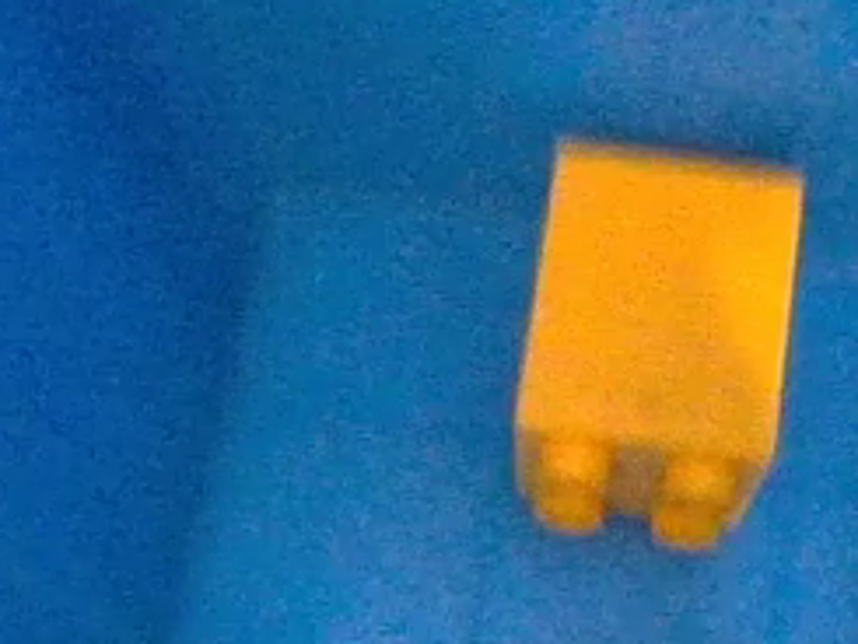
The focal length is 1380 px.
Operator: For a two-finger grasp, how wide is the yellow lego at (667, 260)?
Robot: 3.1 cm, roughly.
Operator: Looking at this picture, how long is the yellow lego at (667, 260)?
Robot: About 4.8 cm, I think.
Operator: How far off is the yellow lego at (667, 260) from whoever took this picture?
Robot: Depth: 17.2 cm.
